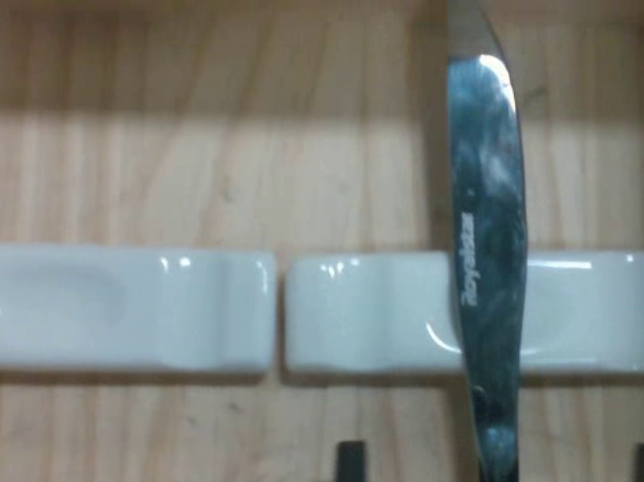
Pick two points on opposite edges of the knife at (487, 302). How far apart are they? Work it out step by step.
Actual size: about 1.8 cm
Endpoints: (454, 304), (524, 301)
Apparent size = sqrt((524 - 454)^2 + (304 - 301)^2) = 70 px
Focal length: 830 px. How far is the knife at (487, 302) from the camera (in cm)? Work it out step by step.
Distance from the camera = focal length * actual size / apparent size = 830 * 1.8 / 70 = 21.3 cm
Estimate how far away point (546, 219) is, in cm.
23.5
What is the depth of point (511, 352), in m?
0.216
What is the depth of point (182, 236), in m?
0.228
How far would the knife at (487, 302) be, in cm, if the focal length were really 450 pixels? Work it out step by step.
Distance from the camera = focal length * actual size / apparent size = 450 * 1.8 / 70 = 11.6 cm
